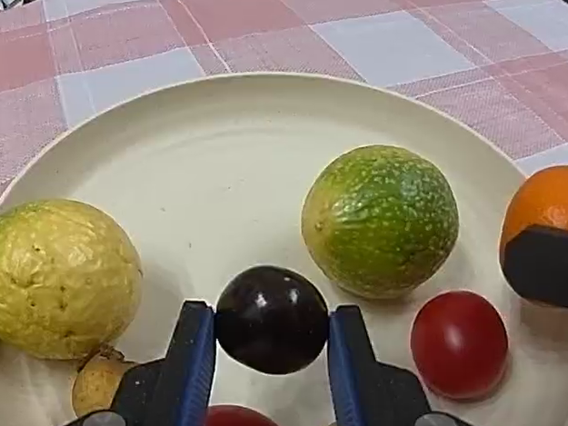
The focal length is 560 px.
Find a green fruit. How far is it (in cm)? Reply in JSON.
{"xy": [379, 218], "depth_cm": 15.1}
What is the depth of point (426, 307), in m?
0.15
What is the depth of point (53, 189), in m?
0.19
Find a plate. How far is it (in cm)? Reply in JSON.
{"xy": [207, 169], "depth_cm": 22.1}
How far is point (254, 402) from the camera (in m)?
0.15
